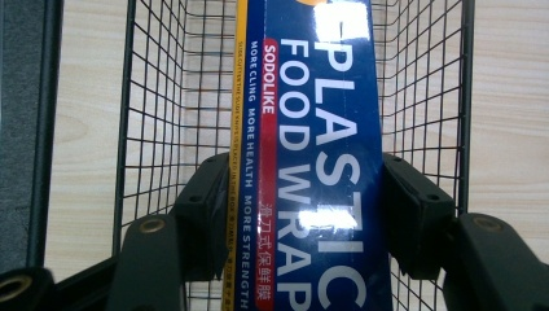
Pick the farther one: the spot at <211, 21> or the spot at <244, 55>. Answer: spot at <211, 21>
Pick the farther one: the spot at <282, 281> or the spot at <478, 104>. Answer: spot at <478, 104>
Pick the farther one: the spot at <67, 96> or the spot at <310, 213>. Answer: spot at <67, 96>
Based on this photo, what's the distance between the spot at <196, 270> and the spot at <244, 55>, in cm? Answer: 6.6
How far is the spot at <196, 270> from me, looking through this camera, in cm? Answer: 7.4
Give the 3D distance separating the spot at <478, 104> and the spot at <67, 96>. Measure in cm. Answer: 29.4
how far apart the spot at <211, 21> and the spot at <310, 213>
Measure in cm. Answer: 17.0
